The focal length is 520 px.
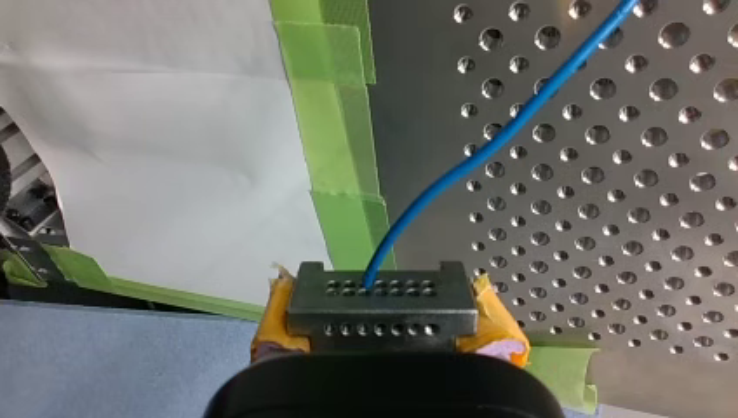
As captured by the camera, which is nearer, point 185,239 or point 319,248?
point 319,248

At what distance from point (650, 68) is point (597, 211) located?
7.1cm

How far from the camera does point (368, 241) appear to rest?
305mm

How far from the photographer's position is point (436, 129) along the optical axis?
0.772ft

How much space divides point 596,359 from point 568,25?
0.202 meters

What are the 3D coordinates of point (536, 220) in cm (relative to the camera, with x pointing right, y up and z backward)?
(7.9, 0.2, -25.1)

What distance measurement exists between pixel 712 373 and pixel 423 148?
0.657 feet

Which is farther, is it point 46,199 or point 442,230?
point 46,199

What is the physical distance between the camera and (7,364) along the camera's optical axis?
53.3 centimetres

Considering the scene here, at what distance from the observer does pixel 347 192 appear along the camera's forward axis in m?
0.283

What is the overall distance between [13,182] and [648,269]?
0.451m

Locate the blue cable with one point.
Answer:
[486, 148]

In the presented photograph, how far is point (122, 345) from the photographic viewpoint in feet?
1.603

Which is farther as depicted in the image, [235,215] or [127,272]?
[127,272]

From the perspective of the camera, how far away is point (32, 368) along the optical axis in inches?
20.81

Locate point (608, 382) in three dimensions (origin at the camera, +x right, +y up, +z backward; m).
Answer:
(0.143, -0.096, -0.319)

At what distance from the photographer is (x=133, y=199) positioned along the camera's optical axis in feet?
1.229

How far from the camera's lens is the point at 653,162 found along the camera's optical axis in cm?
21.1
